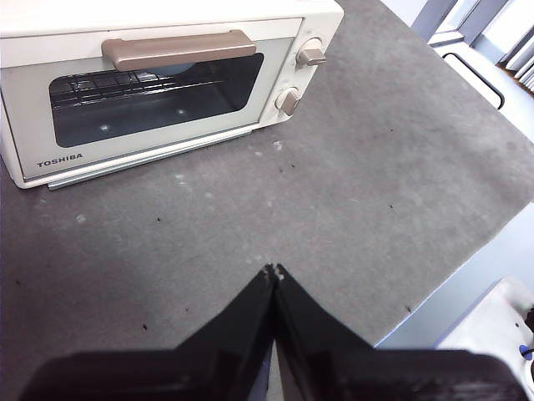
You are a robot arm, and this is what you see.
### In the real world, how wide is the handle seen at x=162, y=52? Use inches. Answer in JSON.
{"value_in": 1.0}

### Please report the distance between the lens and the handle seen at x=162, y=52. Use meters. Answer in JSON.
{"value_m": 0.309}

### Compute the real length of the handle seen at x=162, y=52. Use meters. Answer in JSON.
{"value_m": 0.132}

